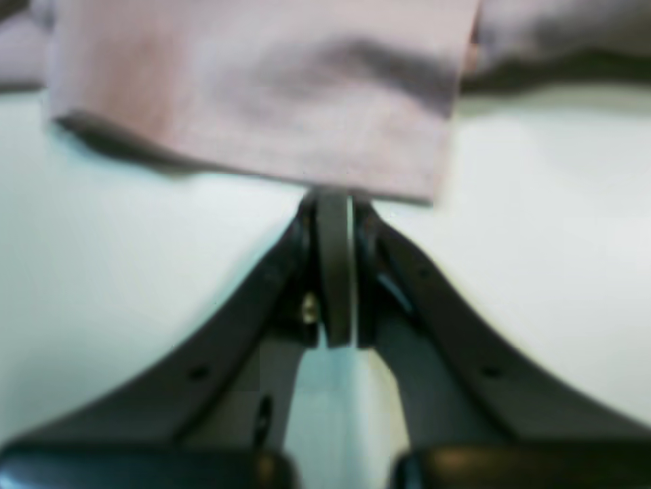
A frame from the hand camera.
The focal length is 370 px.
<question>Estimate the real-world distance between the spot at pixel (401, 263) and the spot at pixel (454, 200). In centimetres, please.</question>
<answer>4.8 cm</answer>
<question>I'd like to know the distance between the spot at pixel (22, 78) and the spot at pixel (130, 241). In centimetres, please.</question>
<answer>9.1 cm</answer>
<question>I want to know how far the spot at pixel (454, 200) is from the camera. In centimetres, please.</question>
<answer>12.1 cm</answer>
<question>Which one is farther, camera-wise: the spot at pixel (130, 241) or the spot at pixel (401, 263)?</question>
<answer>the spot at pixel (130, 241)</answer>
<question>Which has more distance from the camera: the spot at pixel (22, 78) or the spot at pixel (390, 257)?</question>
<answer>the spot at pixel (22, 78)</answer>
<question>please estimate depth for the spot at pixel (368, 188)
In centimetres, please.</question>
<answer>13.1 cm</answer>
